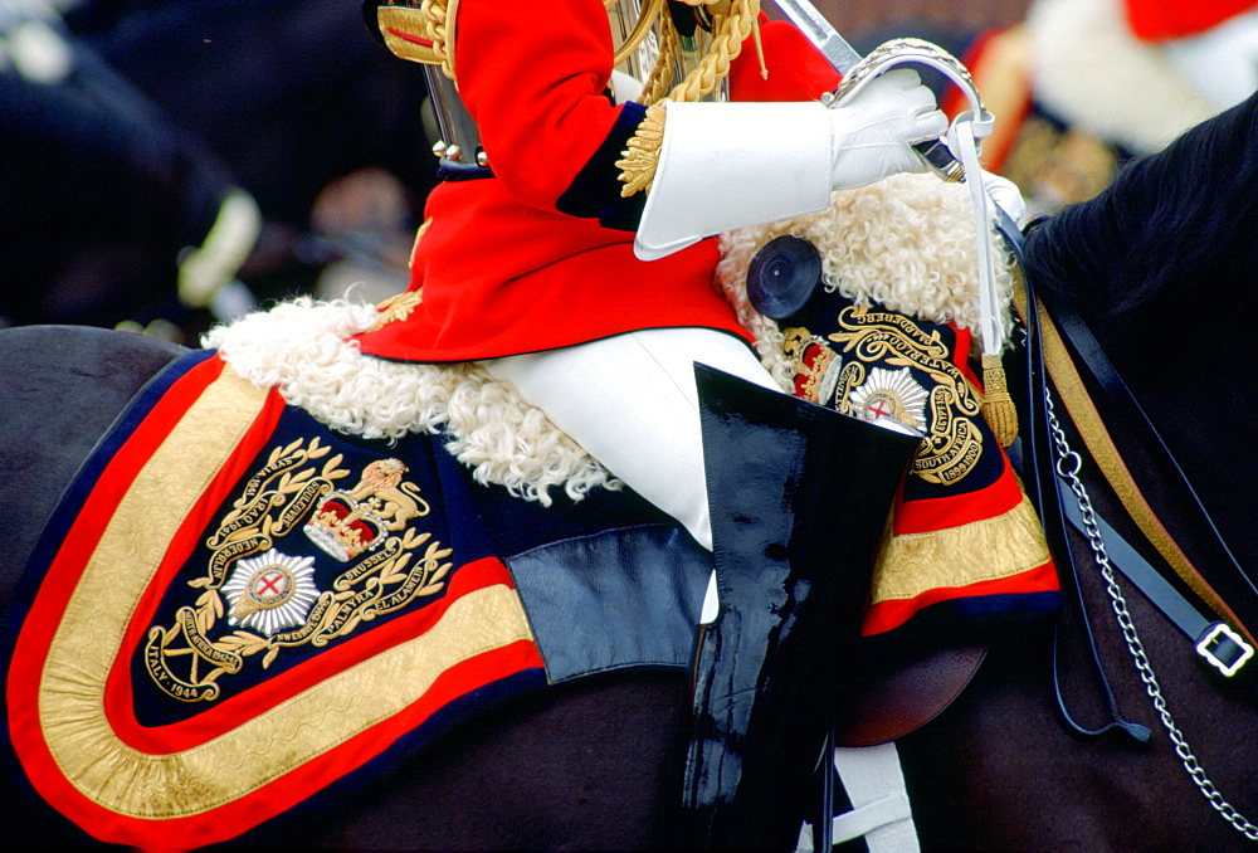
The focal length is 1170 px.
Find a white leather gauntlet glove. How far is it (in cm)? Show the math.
Location: (778, 157)
Edge pixels: (647, 200), (936, 110)
Size in the image = √((936 − 647)² + (200 − 110)²) = 303 px
Actual size ≈ 30.6 cm
Distance from the camera = focal length × actual size / size in the image = 1170 × 30.6 / 303 = 118.2 cm
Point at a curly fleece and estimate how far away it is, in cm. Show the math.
Location: (517, 427)
Edge pixels: (253, 383), (1001, 269)
Size in the image = √((1001 − 253)² + (383 − 269)²) = 757 px
Actual size ≈ 86.1 cm
Distance from the camera = focal length × actual size / size in the image = 1170 × 86.1 / 757 = 133.1 cm
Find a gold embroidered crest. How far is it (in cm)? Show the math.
Location: (288, 581)
Edge pixels: (150, 672), (417, 486)
Size in the image = √((417 − 150)² + (672 − 486)²) = 325 px
Actual size ≈ 34.5 cm
Distance from the camera = focal length × actual size / size in the image = 1170 × 34.5 / 325 = 124.2 cm
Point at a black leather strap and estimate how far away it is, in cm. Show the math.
Location: (1048, 497)
Edge pixels: (999, 210), (1097, 735)
Size in the image = √((1097 − 999)² + (735 − 210)²) = 534 px
Actual size ≈ 57.5 cm
Distance from the camera = focal length × actual size / size in the image = 1170 × 57.5 / 534 = 126.0 cm
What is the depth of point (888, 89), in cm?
121.9
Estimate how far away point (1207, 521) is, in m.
1.239
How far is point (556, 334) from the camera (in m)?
1.276
